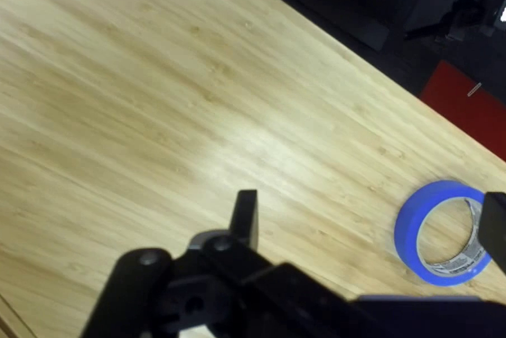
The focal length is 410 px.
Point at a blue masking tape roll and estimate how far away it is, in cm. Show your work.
Location: (448, 273)
Opposite edges: (435, 181), (446, 286)
Size in the image = sqrt((446 - 435)^2 + (286 - 181)^2) = 106 px
Actual size ≈ 10.5 cm
Depth = focal length * actual size / size in the image = 410 * 10.5 / 106 = 40.6 cm
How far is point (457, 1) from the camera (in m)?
0.52
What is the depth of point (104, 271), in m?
0.36
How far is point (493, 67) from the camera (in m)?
1.38
